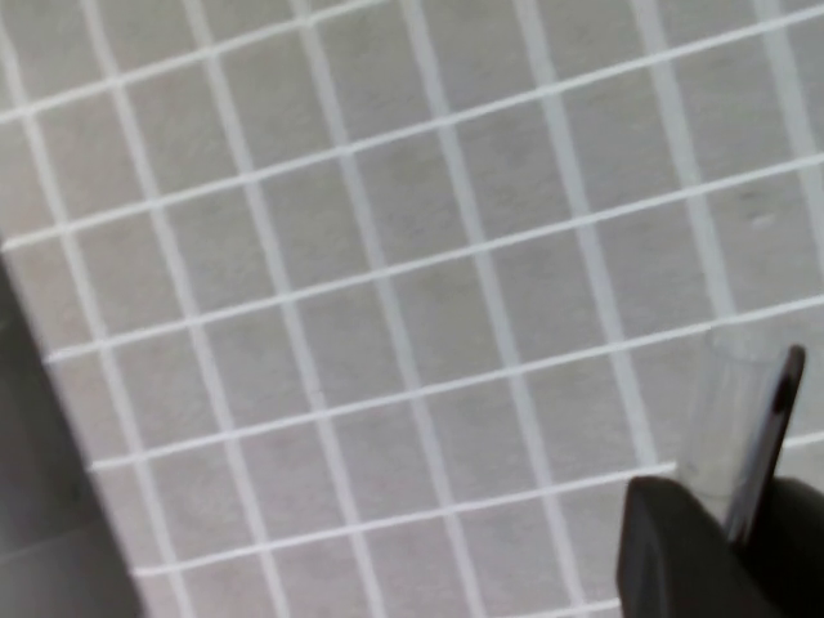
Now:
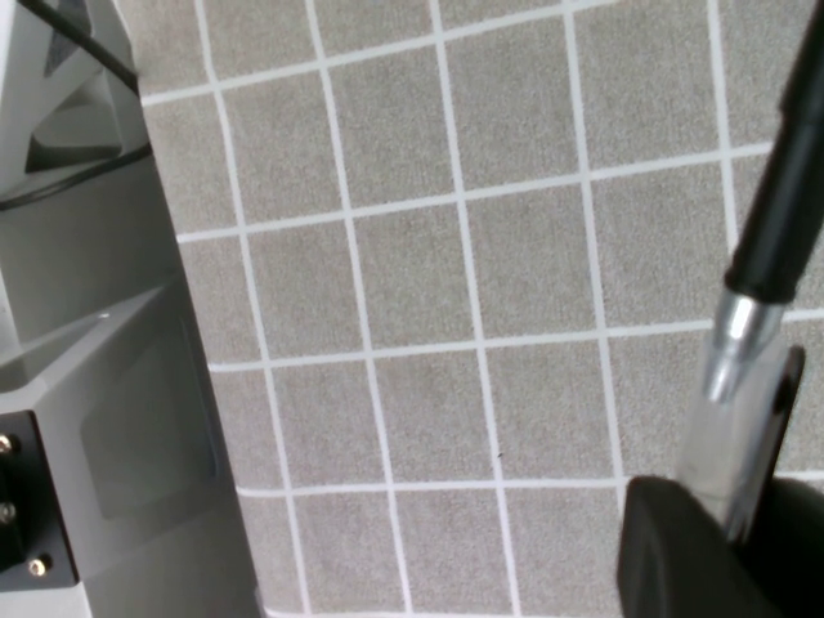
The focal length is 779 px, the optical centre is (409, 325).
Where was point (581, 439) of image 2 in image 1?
[376, 365]
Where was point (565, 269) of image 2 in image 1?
[343, 227]
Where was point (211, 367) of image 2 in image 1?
[51, 358]
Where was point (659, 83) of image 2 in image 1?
[389, 70]
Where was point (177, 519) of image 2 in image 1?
[43, 538]
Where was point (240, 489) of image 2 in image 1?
[91, 466]
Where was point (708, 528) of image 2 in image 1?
on the gripper
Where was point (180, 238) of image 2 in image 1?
[8, 244]
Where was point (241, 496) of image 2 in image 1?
[93, 472]
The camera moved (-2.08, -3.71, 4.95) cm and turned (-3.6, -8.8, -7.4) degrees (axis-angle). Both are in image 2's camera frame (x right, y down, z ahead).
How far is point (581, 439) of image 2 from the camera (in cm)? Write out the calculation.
In image 1: (376, 365)
Lens distortion: small
Corrected for the turn = (376, 365) rotated by (3.6, 8.8, 7.4) degrees = (494, 319)
Shift in y = 319 − 439 = -120 px
Pixels from centre = 319 − 325 = -6 px
Depth = (focal length × move down − pixels from centre × move ahead) ÷ shift = (779 × (-3.71) − (-6) × 4.95) ÷ (-120) = (-2890.09 − (-29.7)) ÷ (-120) = -2860.39 ÷ (-120) = 23.8 cm
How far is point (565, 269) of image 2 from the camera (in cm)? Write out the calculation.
In image 1: (343, 227)
Lens distortion: small
Corrected for the turn = (343, 227) rotated by (3.6, 8.8, 7.4) degrees = (479, 177)
Shift in y = 177 − 269 = -92 px
Pixels from centre = 177 − 325 = -148 px
Depth = (focal length × move down − pixels from centre × move ahead) ÷ shift = (779 × (-3.71) − (-148) × 4.95) ÷ (-92) = (-2890.09 − (-732.6)) ÷ (-92) = -2157.49 ÷ (-92) = 23.5 cm
